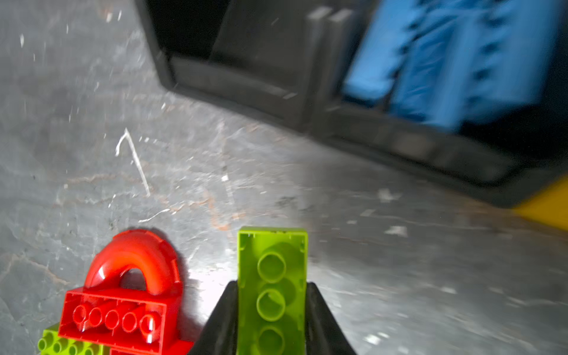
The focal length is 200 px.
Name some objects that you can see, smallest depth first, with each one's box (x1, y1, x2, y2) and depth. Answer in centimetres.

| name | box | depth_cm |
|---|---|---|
| blue toy brick | [391, 10, 485, 132] | 12.0 |
| blue toy brick | [342, 0, 427, 104] | 12.1 |
| red curved toy block | [59, 230, 193, 355] | 16.1 |
| red toy brick | [84, 230, 182, 295] | 16.6 |
| black plastic bin | [136, 0, 568, 208] | 16.9 |

